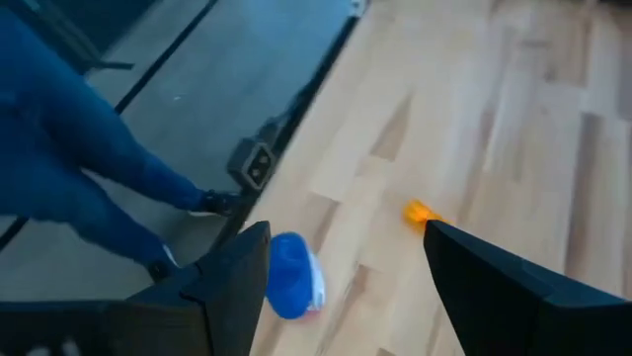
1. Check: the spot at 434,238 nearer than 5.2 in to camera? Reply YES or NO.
YES.
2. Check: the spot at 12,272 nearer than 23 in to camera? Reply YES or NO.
NO.
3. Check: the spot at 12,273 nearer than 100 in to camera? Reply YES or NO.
YES.
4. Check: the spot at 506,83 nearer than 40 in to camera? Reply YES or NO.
YES.
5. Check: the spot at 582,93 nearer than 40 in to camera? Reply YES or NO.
YES.
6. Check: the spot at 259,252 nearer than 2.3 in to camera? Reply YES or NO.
NO.
